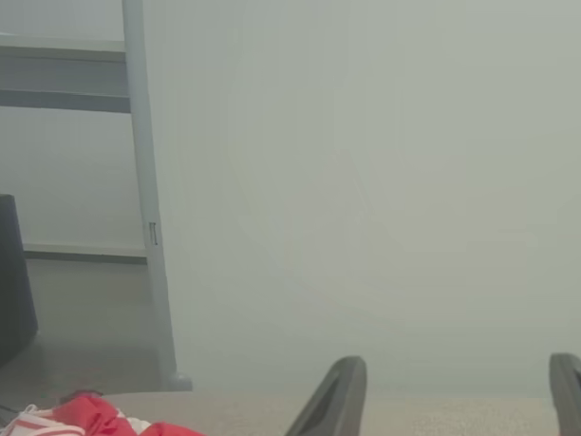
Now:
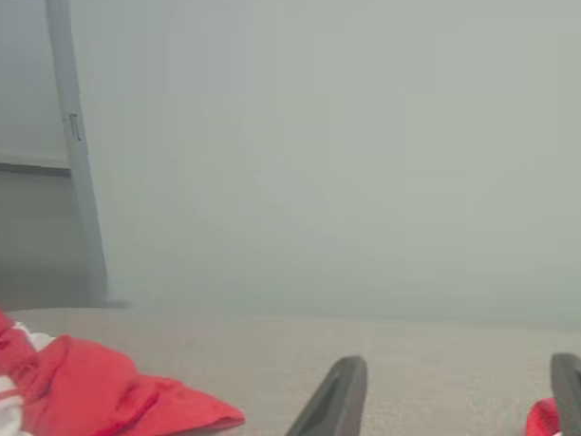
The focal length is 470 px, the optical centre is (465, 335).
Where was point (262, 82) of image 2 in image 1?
[313, 187]
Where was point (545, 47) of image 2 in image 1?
[560, 140]
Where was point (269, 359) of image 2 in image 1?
hidden
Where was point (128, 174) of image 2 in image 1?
[198, 270]
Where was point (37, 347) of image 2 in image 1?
[137, 432]
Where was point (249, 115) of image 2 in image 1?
[302, 215]
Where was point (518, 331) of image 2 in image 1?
[548, 401]
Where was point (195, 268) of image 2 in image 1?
[252, 349]
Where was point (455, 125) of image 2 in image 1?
[483, 213]
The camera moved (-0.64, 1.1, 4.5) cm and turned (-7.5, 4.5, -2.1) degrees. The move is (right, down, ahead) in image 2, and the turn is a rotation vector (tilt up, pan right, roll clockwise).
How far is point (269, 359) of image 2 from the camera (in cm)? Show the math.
Match in image 1: hidden, so can't triangulate
Depth by eye ≈ 37.3 cm
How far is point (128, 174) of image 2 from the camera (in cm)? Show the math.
Match in image 1: (198, 270)
Lens distortion: too large to triangulate
Depth by eye ≈ 63.9 cm
